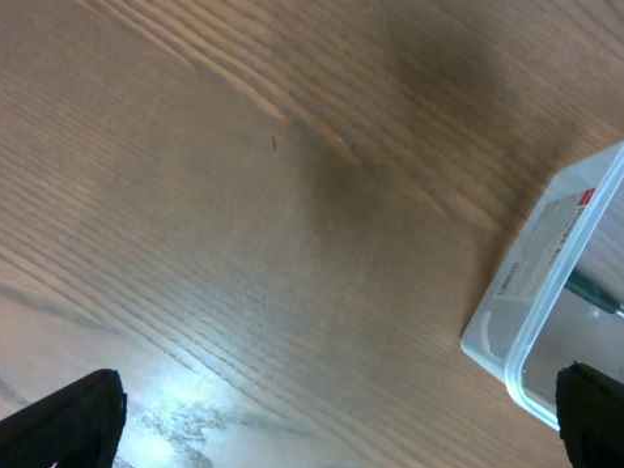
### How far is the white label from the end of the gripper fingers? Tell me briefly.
roughly 0.226m

